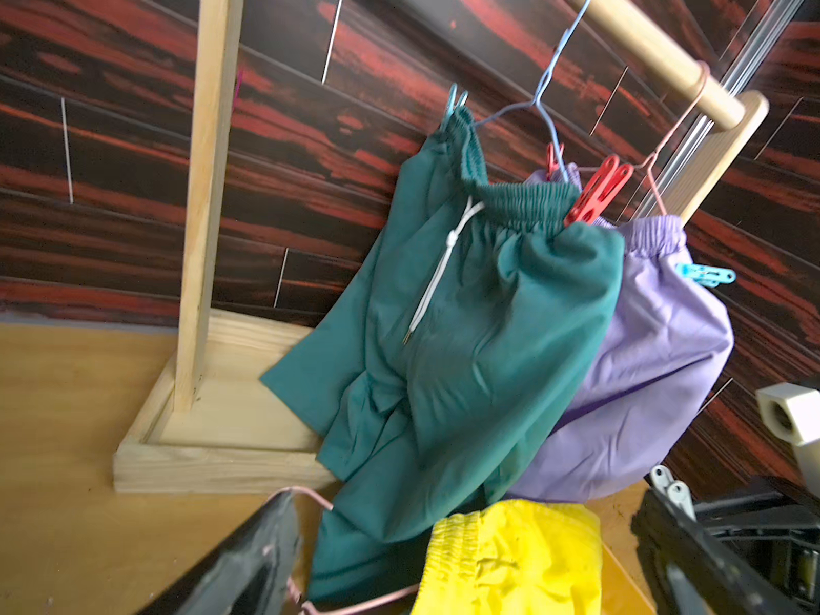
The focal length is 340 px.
Operator: To find the light blue clothespin at (709, 276) in a copy of this photo flipped top-to-bottom, should you look on the left or right?
Options: right | left
Robot: right
Operator: Would a gripper nudging the light blue clothespin at (709, 276) straight to the image's closest side edge push it right or left?
Options: left | right
Robot: right
Operator: A card covers exactly one half of the image, left or right. Which half must it be if the red clothespin at (613, 173) is showing?
Options: left | right
Robot: left
Operator: If the gripper must move toward the red clothespin at (613, 173), should it shift right or left in this view?
Options: right | left
Robot: right
